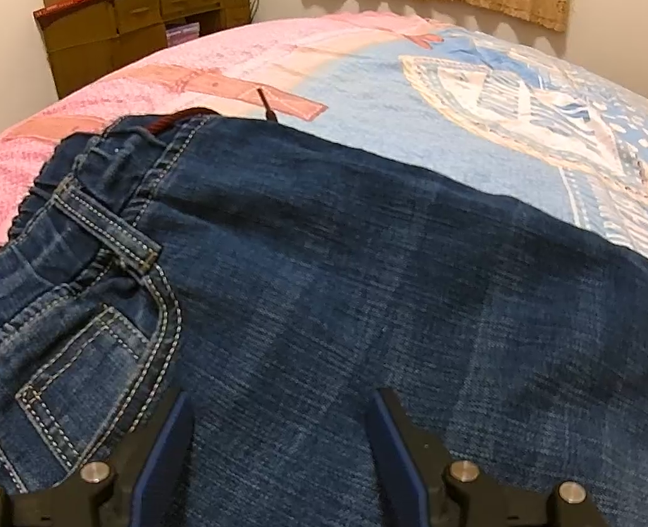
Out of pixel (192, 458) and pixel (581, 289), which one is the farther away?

Pixel (581, 289).

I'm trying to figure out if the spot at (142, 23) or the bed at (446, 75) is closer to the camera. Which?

The bed.

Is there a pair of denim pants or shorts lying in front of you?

Yes, a denim garment is lying in front of your gripper.

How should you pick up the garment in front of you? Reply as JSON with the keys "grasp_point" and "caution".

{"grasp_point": "the thick gathered waistband", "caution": "close the jaws on the garment only, without pinching the bed cover underneath"}

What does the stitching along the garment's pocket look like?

The pocket edge has double rows of light-coloured stitching.

